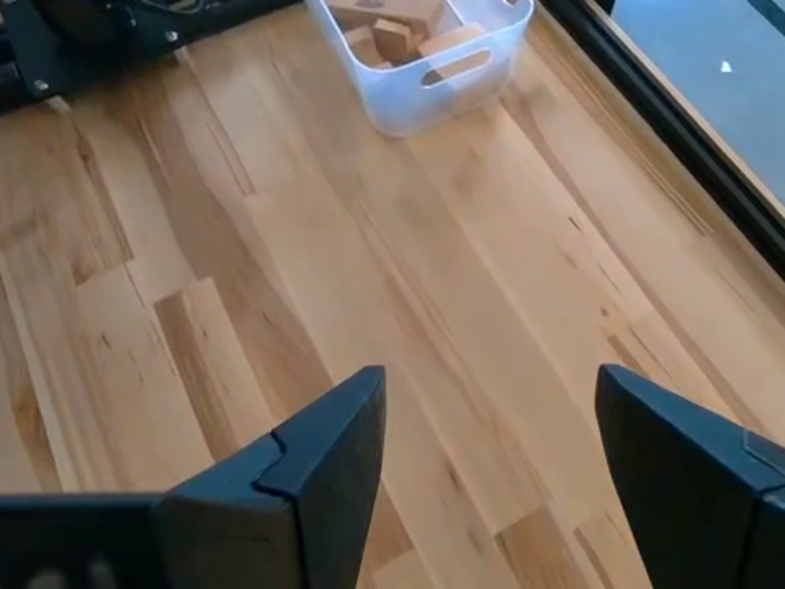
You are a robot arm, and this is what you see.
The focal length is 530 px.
**Question:** State whether the white bin at (x=406, y=105) appears left or right of the gripper. Answer in a sentence.
**Answer:** To line up with the white bin at (x=406, y=105), the gripper must shift left.

**Question:** How far should I advance the hand so its fingertips are level with the white bin at (x=406, y=105)? I need it in m. No need to be exact. Answer in a sentence.
**Answer:** The approach depth from the fingertips to the white bin at (x=406, y=105) is about 0.33 metres.

**Question:** Up or down from the gripper's aim in the wrist cam: how far to the white bin at (x=406, y=105)? I need it in m. No need to be exact. Answer in a sentence.
**Answer:** Aligning the fingers with the white bin at (x=406, y=105), as seen in the wrist camera, takes a vertical move of 0.05 metres up.

